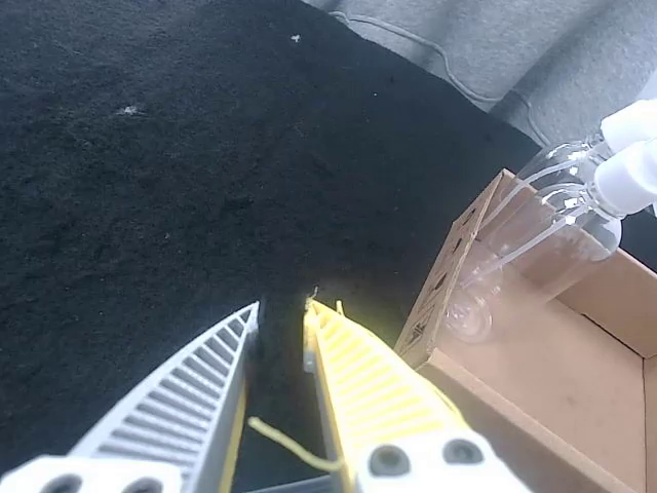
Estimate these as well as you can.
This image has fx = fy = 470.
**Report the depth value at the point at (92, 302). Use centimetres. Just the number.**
20.6

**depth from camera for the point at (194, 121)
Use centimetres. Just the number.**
29.9

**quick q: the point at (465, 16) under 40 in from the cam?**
Yes

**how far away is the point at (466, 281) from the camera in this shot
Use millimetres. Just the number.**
280

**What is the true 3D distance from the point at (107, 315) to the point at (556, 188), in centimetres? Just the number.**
21.9

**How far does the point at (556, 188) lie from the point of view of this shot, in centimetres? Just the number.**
22.9

